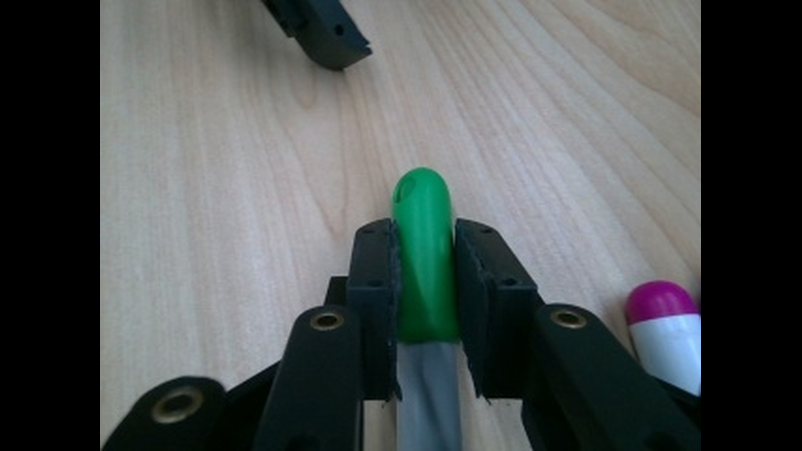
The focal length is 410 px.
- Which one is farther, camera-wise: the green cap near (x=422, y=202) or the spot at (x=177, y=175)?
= spot at (x=177, y=175)
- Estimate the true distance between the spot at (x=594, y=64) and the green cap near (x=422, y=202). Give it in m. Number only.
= 0.099
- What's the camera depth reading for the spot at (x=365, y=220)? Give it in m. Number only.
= 0.120
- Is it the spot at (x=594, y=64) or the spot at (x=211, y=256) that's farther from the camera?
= spot at (x=594, y=64)
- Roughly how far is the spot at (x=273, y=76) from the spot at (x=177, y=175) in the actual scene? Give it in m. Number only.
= 0.047
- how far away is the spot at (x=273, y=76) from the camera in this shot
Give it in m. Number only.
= 0.141
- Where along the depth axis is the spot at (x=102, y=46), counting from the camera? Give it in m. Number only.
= 0.145
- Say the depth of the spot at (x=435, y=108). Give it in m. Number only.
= 0.137
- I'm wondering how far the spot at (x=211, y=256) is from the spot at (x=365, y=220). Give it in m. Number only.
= 0.045
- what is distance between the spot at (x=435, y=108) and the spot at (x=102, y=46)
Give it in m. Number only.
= 0.123
